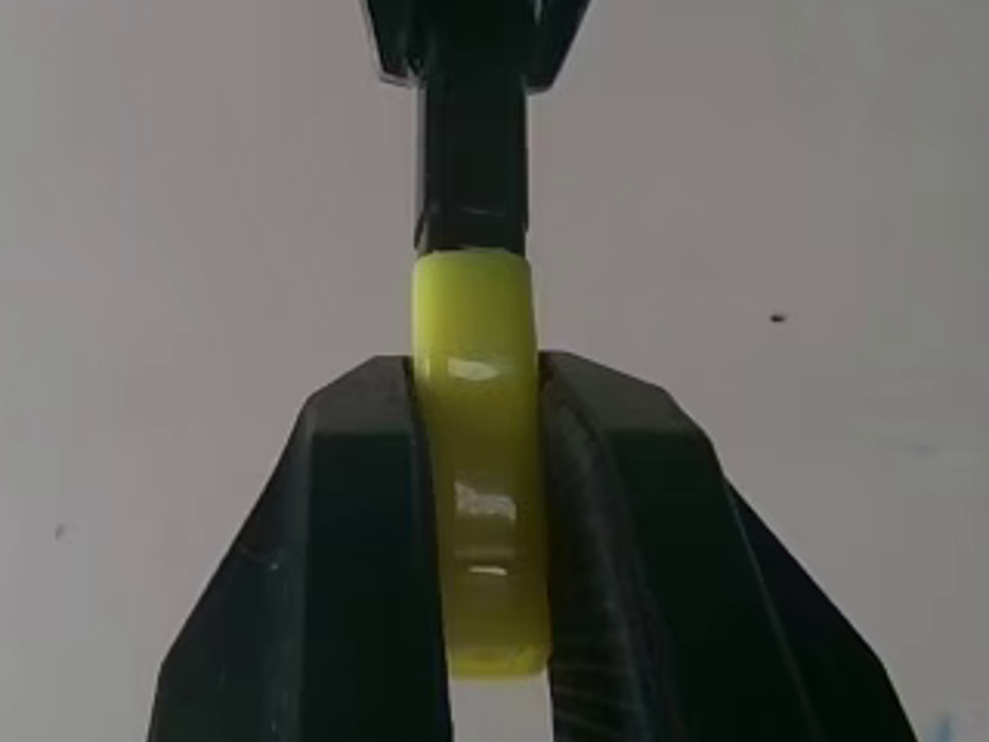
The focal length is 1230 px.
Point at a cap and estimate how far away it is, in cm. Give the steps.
Pixel: (483, 456)
Opposite edges: (469, 252), (489, 681)
Span in pixels = √((489 − 469)² + (681 − 252)²) = 429 px
Actual span ≈ 3.4 cm
Depth = focal length × actual span ÷ span in pixels = 1230 × 3.4 ÷ 429 = 9.7 cm
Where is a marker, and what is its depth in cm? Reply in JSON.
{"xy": [471, 143], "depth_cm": 10.4}
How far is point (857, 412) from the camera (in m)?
0.179
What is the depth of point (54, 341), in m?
0.245
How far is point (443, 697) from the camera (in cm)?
6.2
